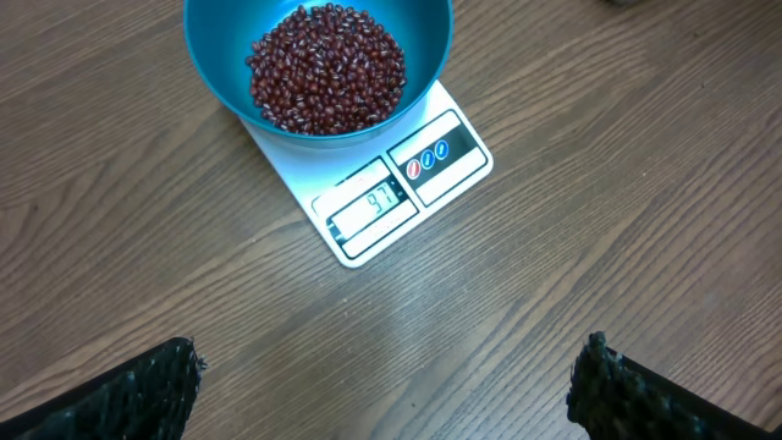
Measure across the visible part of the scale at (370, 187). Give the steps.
Physical size: about 15.0 cm
Edge pixels: (296, 198), (446, 92)
Apparent size = sqrt((446 - 296)^2 + (198 - 92)^2) = 184 px
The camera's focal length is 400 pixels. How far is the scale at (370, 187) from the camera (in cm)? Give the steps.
Depth = focal length * physical size / apparent size = 400 * 15.0 / 184 = 32.6 cm
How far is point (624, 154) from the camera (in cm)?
35.7
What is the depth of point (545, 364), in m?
0.320
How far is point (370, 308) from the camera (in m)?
0.318
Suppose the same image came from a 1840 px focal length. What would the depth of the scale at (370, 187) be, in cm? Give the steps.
Depth = focal length * physical size / apparent size = 1840 * 15.0 / 184 = 150.0 cm
